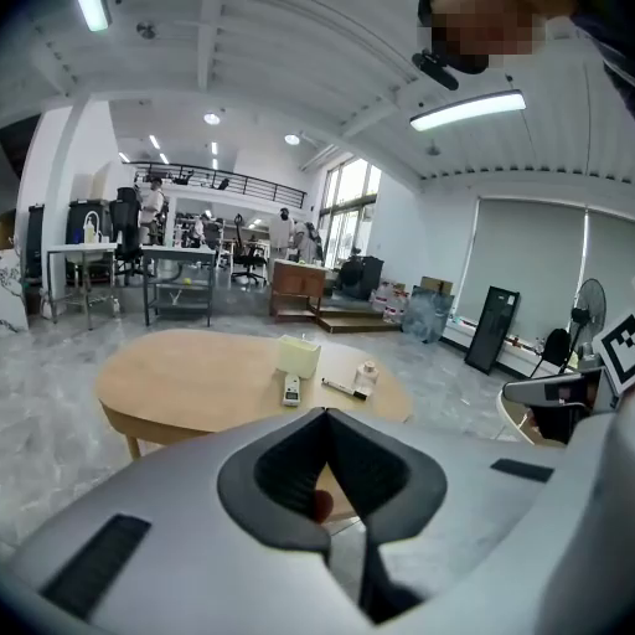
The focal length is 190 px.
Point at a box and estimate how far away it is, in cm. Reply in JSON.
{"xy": [299, 356], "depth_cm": 54.8}
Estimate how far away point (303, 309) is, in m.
2.695
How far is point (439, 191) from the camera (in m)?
2.759
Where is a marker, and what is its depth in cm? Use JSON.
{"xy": [333, 385], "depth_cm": 55.3}
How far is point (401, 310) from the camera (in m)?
3.040
